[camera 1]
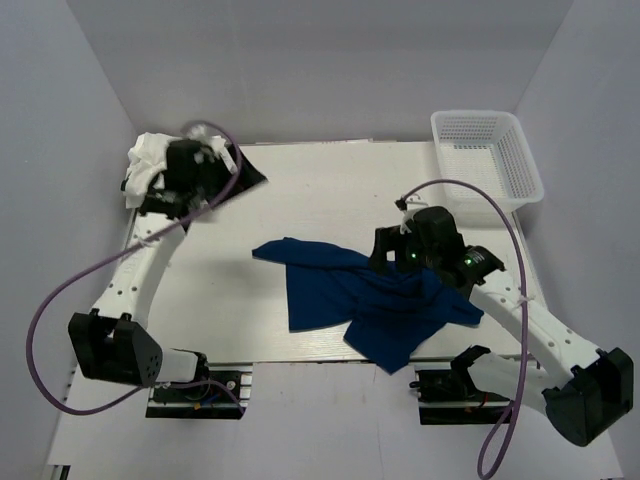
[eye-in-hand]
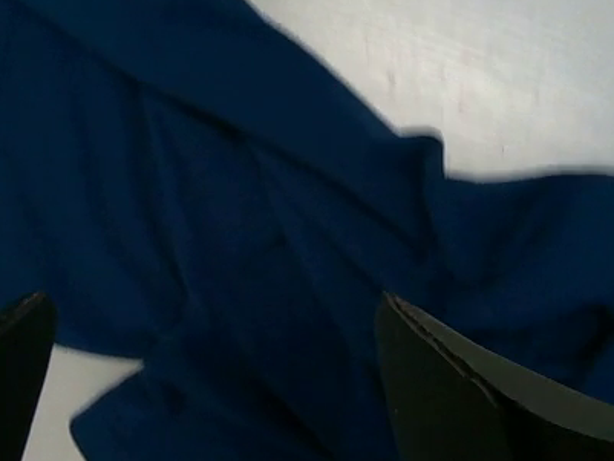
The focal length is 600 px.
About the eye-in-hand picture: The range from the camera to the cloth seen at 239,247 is twelve inches.
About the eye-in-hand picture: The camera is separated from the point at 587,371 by ten inches.
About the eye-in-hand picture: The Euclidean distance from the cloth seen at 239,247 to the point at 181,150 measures two inches.
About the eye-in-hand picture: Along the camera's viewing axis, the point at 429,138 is eleven inches out.
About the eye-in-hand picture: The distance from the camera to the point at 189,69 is eleven inches.
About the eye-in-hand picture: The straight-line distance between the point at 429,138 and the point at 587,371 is five inches.
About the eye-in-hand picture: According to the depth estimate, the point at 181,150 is twelve inches from the camera.
